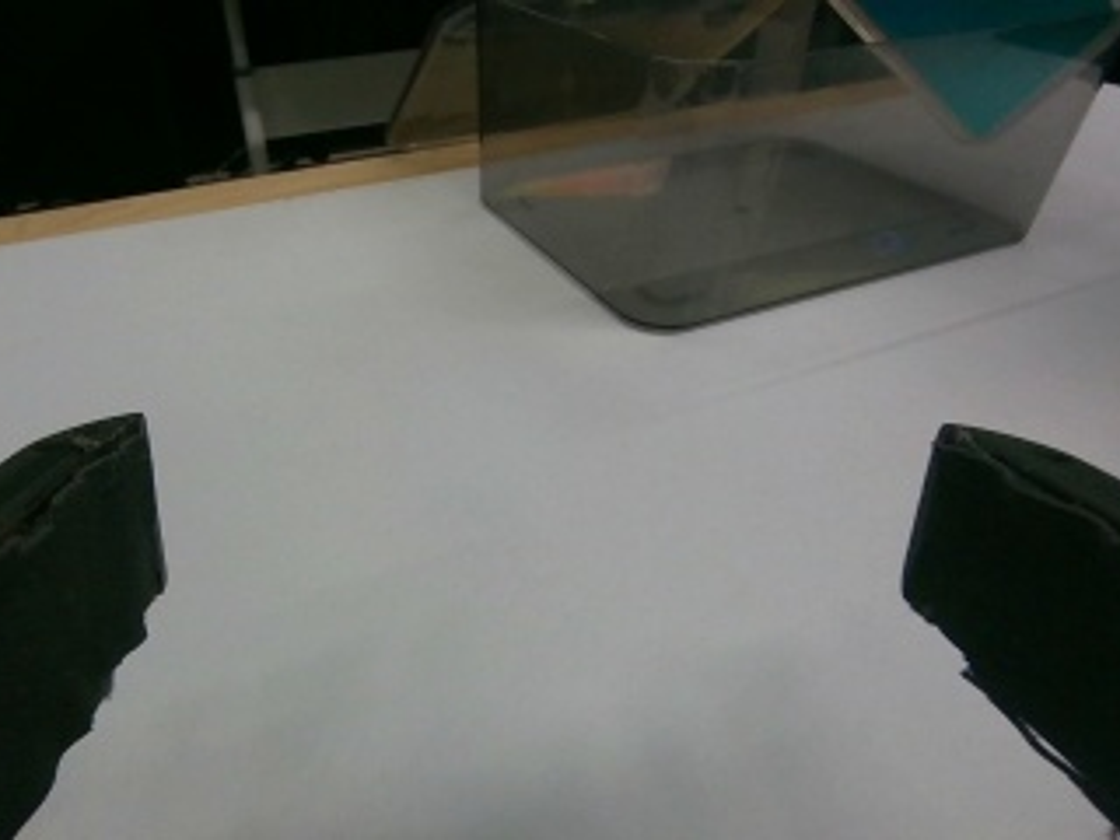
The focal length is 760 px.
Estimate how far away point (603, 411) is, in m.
0.259
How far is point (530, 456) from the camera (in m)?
0.241
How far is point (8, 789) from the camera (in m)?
0.064
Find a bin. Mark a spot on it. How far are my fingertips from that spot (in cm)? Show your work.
Where the fingertips would meet: at (527, 471), depth ≈ 11.4 cm
Bin: at (771, 173), depth ≈ 26.7 cm
Forward = object depth − fingertip depth = 26.7 − 11.4 = 15.3 cm
Right of the fingertips ≈ 9.9 cm
Down from the fingertips ≈ -9.5 cm
Straight-line distance = √(forward² + right² + down²) = √(15.3² + 9.9² + (-9.5)²) = 20.6 cm
